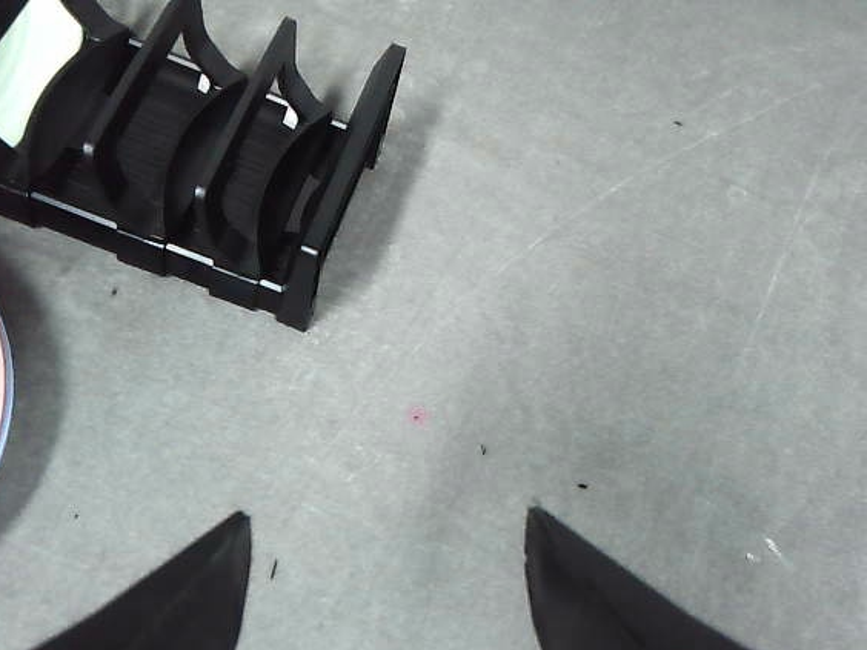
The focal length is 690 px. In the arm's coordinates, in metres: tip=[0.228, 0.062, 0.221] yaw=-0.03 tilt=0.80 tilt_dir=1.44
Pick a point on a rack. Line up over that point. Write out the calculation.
Rack: at (208, 171)
Where the gripper would land: (332, 620)
Gap right in the picture ≈ -0.062 m
Gap up in the picture ≈ 0.162 m
Picture right, in the arm's axes = (cos(yaw), sin(yaw)) = (cos(-0.03), sin(-0.03)) = (1.000, -0.030)
Picture up, in the arm's axes = (-sin(yaw), cos(yaw)) = (0.030, 1.000)
Move = gap right × picture right + gap up × picture up = -0.062 × (1.000, -0.030) + 0.162 × (0.030, 1.000) = (-0.057, 0.164) m
New position = tip + move = (0.228, 0.062) + (-0.057, 0.164) = (0.171, 0.226) m
Length of the move = √((-0.057)² + 0.164²) = 0.174 m
Already lined up (within 0.02 m)? 0.174 ≥ 0.02, so no
